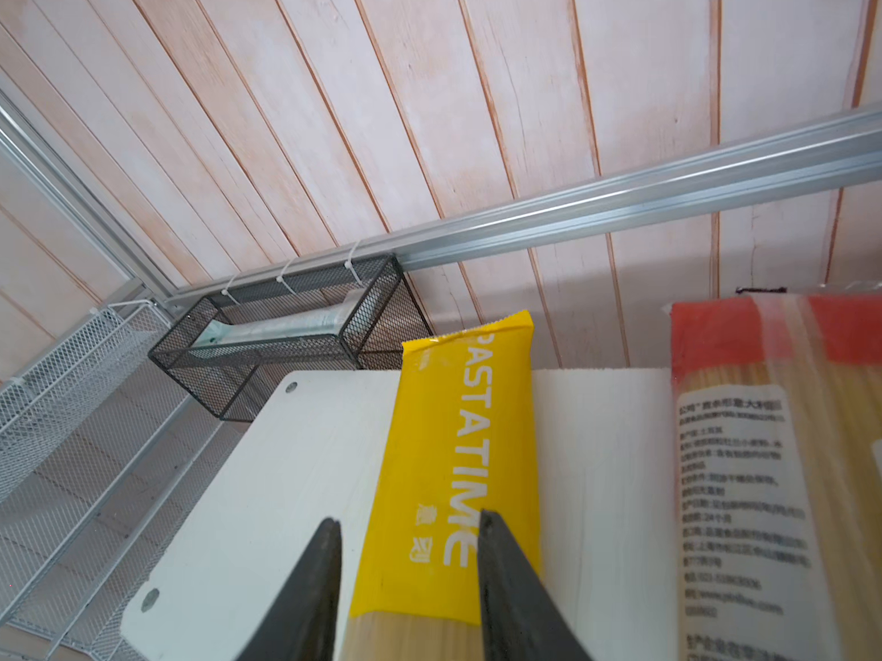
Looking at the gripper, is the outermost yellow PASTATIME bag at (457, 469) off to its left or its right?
Right

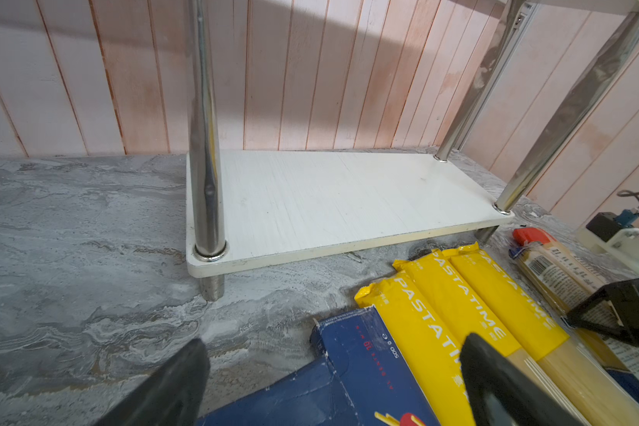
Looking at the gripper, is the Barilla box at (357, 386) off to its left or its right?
Right

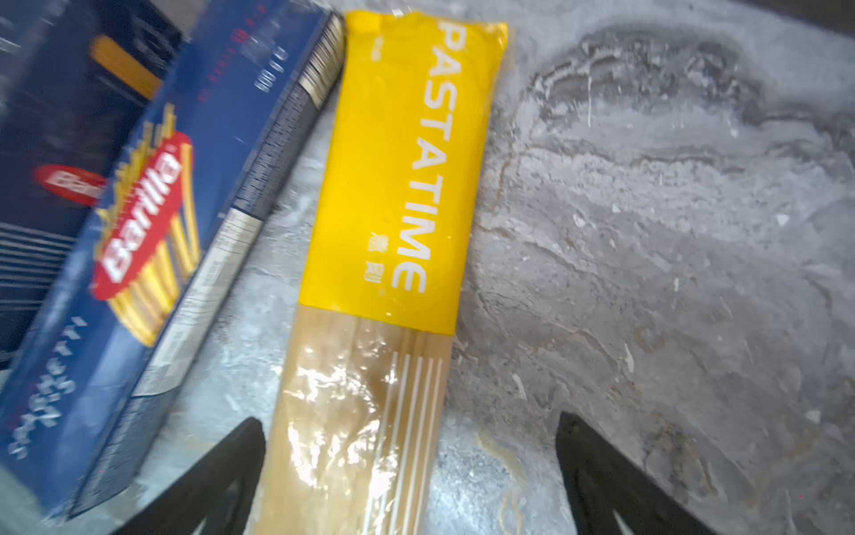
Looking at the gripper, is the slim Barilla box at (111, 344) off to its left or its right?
Left

